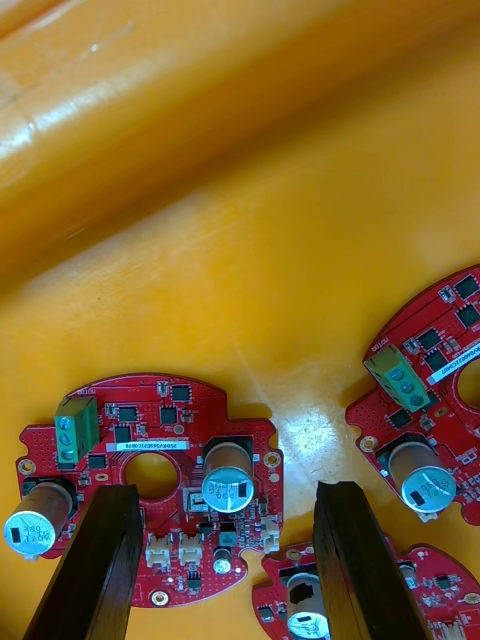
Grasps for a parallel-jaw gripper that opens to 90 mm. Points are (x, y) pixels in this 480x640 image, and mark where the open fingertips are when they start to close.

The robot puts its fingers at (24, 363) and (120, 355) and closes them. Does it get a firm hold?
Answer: No

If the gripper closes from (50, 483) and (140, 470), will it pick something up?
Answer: No

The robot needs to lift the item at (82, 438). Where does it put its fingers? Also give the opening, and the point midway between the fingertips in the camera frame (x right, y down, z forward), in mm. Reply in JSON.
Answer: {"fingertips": [[34, 423], [128, 420]], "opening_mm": 31, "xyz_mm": [-49, 37, 128]}

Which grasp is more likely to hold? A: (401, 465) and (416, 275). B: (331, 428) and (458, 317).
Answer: B

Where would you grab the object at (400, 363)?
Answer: [[352, 406], [437, 342]]

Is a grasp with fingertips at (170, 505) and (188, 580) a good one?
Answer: Yes

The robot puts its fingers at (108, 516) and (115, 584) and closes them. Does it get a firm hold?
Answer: No

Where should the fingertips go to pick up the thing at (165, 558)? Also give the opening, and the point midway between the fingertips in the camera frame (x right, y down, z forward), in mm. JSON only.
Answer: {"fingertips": [[173, 508], [179, 577]], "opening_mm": 28, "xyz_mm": [-19, 82, 137]}

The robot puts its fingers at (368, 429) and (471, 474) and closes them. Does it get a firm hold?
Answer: Yes

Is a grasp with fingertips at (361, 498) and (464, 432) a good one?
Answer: Yes

